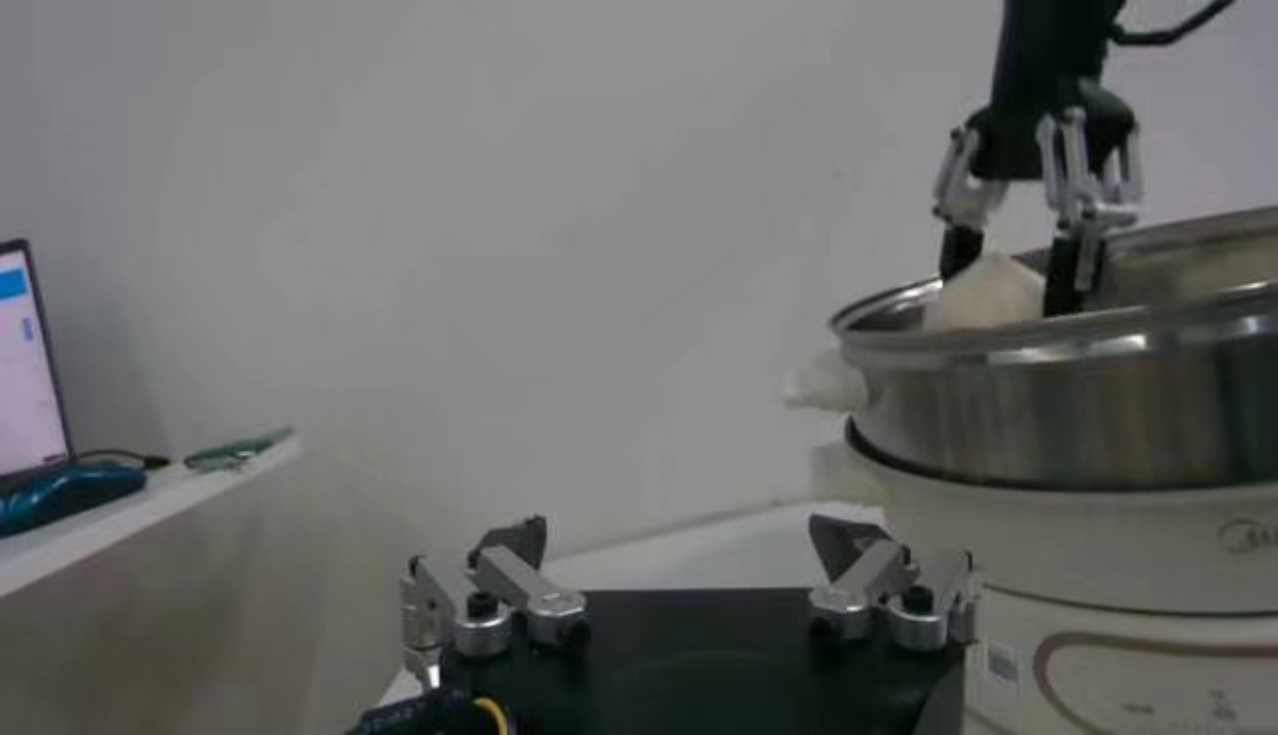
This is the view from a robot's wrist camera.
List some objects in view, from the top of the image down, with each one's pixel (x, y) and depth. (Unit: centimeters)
stainless steel steamer pot: [1167, 378], 24.3 cm
laptop: [34, 438], 67.4 cm
blue computer mouse: [74, 488], 48.1 cm

